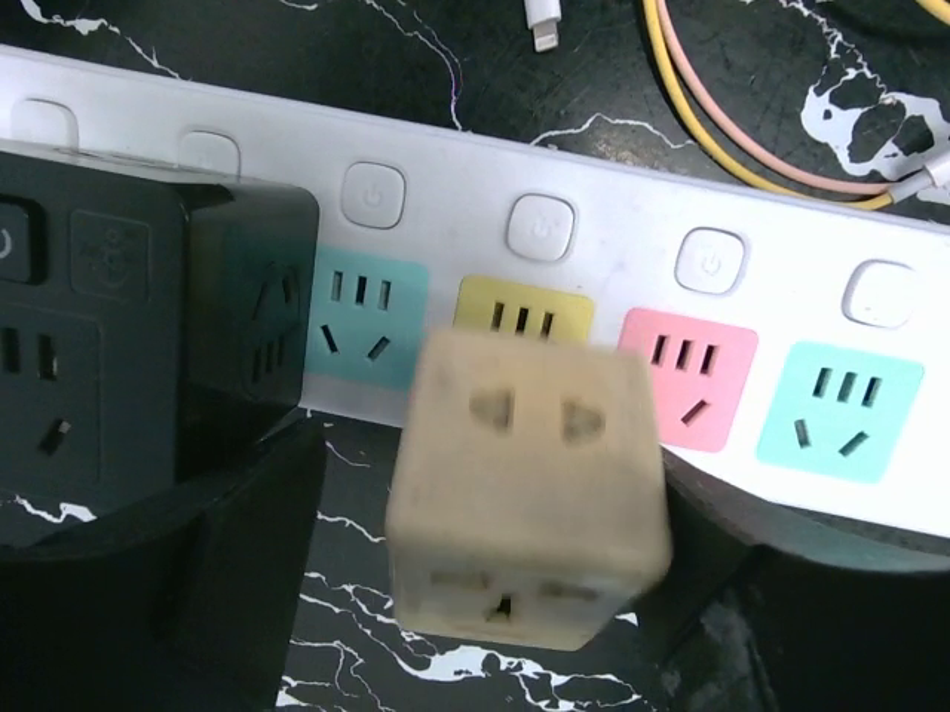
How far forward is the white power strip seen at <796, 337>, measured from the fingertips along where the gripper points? Still 15 mm.
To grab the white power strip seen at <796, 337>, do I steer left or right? I'd say right.
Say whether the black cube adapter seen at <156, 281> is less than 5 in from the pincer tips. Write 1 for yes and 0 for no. 1
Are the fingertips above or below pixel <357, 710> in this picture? The fingertips appear above pixel <357, 710> in the picture.
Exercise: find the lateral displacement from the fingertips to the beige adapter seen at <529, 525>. Best guess: 11 mm to the right.
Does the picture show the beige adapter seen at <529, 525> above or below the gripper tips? In the picture, the beige adapter seen at <529, 525> is below the gripper tips.
